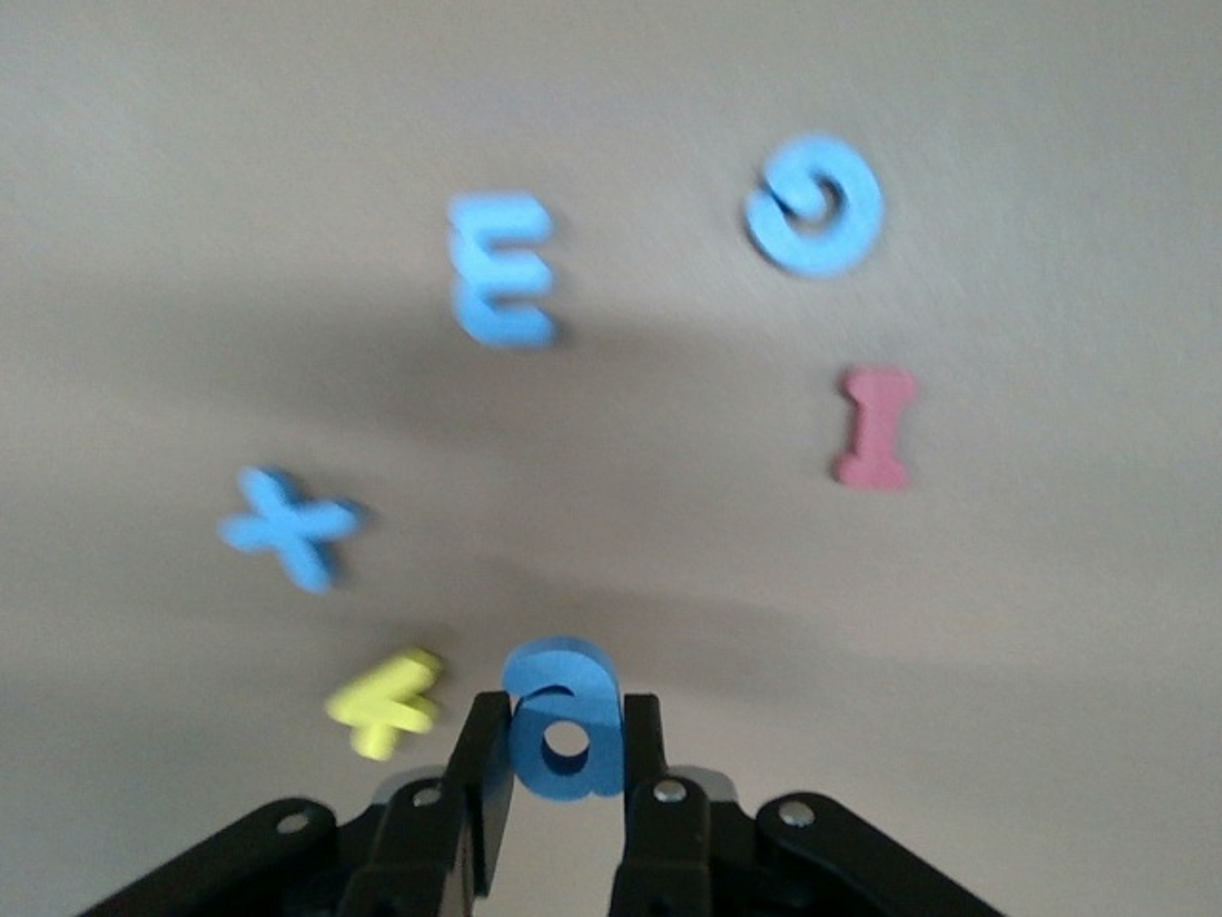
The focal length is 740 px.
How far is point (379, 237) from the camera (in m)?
0.199
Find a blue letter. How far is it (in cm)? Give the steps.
Pixel: (564, 681)
Opposite edges: (556, 638), (573, 799)
Apparent size = √((573 - 556)² + (799 - 638)²) = 162 px
True size ≈ 3.4 cm
Distance = focal length · true size / apparent size = 740 · 3.4 / 162 = 15.5 cm
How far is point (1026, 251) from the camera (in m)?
0.189
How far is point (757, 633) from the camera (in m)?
0.216
